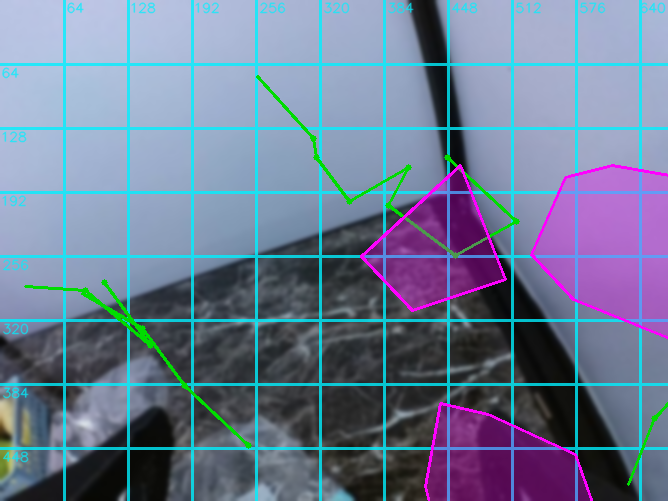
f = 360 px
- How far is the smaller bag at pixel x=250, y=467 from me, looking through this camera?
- 31.1 centimeters.
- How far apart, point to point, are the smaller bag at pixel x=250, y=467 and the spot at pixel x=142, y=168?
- 44.9 centimeters.
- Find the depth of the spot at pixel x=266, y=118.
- 48.2 centimeters.
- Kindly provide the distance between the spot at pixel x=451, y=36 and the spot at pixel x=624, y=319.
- 37.5 centimeters.
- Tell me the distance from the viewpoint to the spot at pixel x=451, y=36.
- 38.6 centimeters.
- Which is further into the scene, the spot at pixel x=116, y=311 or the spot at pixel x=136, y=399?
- The spot at pixel x=116, y=311.
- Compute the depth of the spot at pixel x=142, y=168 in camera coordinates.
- 49.9 centimeters.
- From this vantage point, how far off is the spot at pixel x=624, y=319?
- 21.8 centimeters.
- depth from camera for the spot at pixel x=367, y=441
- 30.3 centimeters.
